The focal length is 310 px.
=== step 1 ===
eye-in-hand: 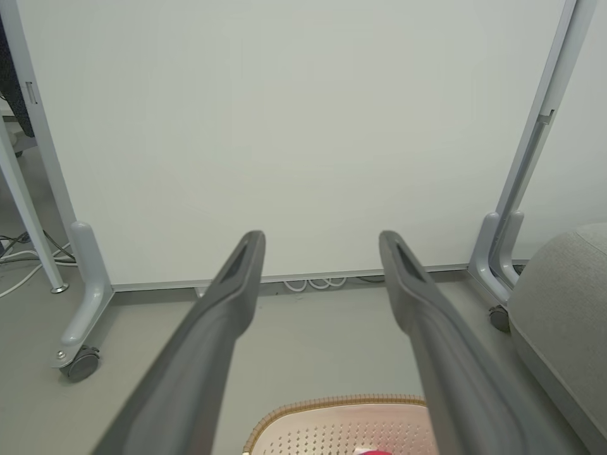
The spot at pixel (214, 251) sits 28.1 in from the camera.
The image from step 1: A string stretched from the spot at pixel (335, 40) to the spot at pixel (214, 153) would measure 11.8 in.
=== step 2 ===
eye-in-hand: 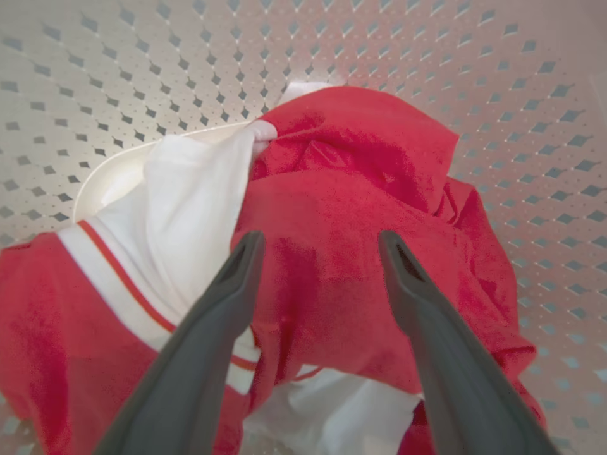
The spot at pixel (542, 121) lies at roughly 4.9 in from the camera.
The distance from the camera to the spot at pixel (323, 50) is 5.5 in.
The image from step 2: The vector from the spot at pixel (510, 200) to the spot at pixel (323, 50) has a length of 4.8 in.
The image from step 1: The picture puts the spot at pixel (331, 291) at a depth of 33.0 in.
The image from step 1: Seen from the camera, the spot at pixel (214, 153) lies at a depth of 23.7 in.
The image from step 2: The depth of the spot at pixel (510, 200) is 6.0 in.
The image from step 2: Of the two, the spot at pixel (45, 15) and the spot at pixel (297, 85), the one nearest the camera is the spot at pixel (45, 15).
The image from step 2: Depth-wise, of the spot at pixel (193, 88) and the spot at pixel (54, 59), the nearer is the spot at pixel (54, 59).
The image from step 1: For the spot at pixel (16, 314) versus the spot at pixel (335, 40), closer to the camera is the spot at pixel (335, 40).
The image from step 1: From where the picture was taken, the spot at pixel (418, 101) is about 23.2 in away.
